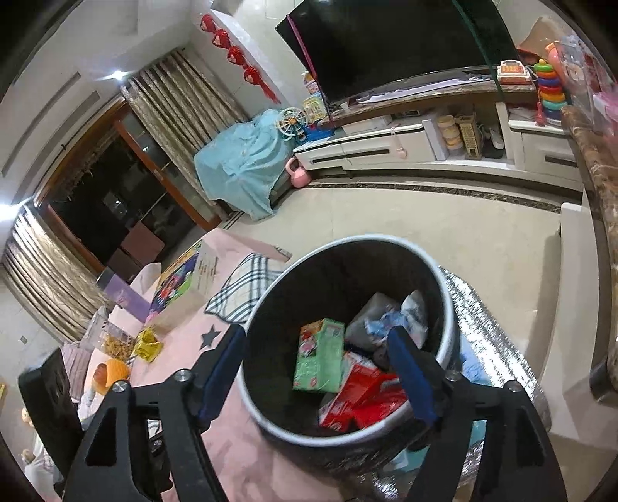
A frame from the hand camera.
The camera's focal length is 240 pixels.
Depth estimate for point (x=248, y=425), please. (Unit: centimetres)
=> 18.6cm
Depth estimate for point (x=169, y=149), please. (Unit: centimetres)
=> 199.3cm
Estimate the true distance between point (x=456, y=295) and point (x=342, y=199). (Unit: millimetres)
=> 1127mm
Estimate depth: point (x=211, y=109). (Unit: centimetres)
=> 211.3cm
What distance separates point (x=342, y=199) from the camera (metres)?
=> 1.455m
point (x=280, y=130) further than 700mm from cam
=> yes
